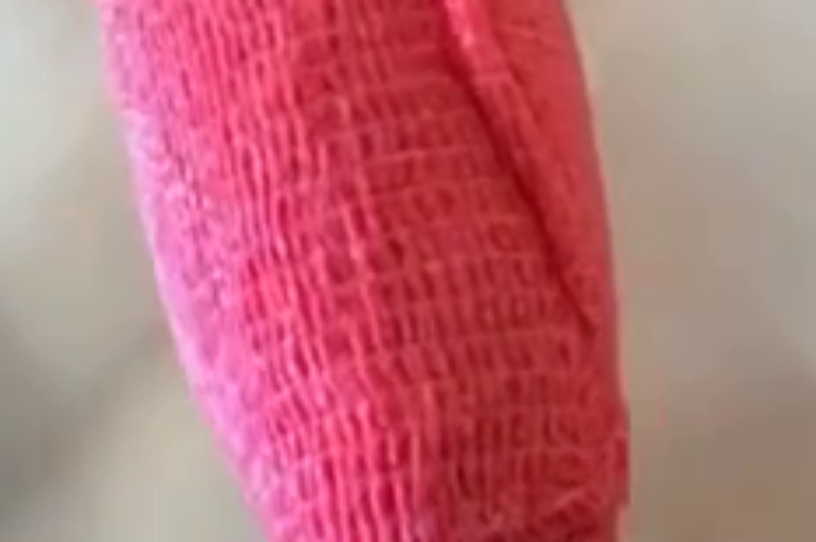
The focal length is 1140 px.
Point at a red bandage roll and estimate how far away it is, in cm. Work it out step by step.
Position in the image: (376, 319)
Edges: (198, 390), (616, 301)
Size in pixels = sqrt((616 - 198)^2 + (390 - 301)^2) = 427 px
Real size ≈ 3.0 cm
Depth = focal length * real size / size in pixels = 1140 * 3.0 / 427 = 8.0 cm
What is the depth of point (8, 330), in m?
0.19
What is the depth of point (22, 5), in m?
0.19
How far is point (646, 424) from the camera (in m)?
0.15
